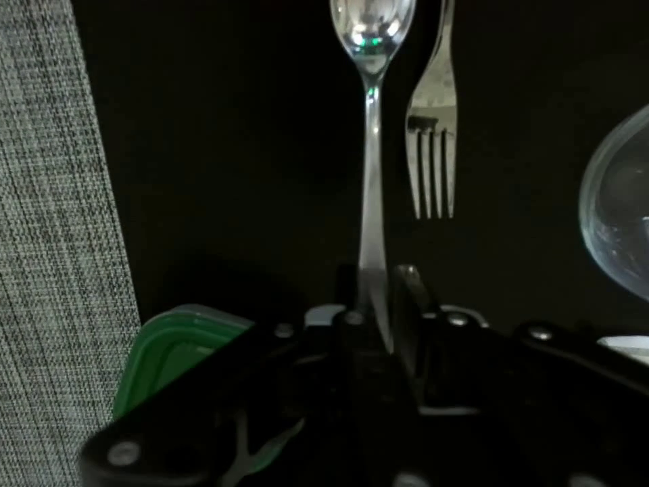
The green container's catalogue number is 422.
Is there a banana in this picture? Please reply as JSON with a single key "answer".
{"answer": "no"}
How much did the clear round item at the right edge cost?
I can't tell its price from the photo.
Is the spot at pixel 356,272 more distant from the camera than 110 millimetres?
yes
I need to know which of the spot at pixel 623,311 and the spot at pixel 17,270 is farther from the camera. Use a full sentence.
Between the spot at pixel 623,311 and the spot at pixel 17,270, the more distant from the lens is the spot at pixel 623,311.
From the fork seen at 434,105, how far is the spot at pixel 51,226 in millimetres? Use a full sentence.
The spot at pixel 51,226 lies at a distance from the fork seen at 434,105 of about 189 millimetres.
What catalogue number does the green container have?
The green container's catalogue number is 422.
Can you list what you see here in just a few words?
Spoon, fork, green container, clear round dish, woven grey fabric, black gripper
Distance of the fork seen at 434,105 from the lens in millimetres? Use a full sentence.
The z-distance from the camera to the fork seen at 434,105 is 221 millimetres.
